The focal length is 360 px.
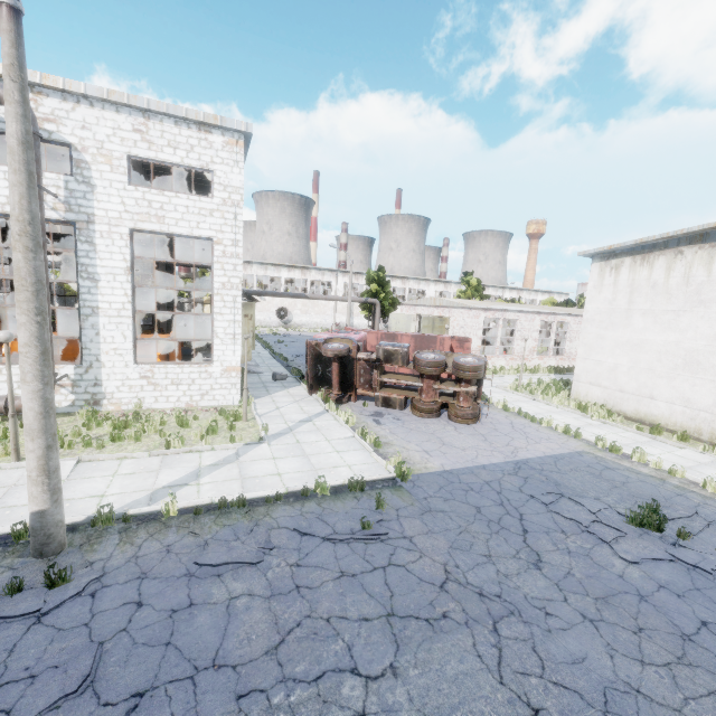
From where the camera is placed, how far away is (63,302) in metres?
55.8

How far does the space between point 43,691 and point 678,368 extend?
2098 cm

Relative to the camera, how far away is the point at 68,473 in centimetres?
899

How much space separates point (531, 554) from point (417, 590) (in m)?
2.69

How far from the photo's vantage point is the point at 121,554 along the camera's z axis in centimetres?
644

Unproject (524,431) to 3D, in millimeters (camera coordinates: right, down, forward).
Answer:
(6787, 2994, 14625)

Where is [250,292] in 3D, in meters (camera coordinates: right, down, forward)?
(-10.70, -6.48, 35.47)

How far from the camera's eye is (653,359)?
16.2m

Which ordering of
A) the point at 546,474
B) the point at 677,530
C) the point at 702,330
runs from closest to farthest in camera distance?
the point at 677,530
the point at 546,474
the point at 702,330

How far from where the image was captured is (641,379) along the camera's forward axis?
16656mm

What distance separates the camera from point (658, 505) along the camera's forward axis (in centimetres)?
880

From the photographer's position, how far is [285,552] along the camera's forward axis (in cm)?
676

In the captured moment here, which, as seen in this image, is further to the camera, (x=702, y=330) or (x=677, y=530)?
(x=702, y=330)

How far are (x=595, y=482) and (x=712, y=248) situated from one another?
11.6 meters

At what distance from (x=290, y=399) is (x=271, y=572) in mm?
11015

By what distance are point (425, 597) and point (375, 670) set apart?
59.7 inches

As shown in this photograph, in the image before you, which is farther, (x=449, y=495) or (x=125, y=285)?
(x=125, y=285)

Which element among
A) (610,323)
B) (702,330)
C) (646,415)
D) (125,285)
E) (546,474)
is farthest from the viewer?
(610,323)

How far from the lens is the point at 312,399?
1722 centimetres

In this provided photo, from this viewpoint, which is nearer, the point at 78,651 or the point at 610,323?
the point at 78,651

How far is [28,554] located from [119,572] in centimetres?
178

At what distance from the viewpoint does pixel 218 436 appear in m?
12.0

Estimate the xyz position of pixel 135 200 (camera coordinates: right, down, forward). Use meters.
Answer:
(-8.15, -5.77, 13.13)
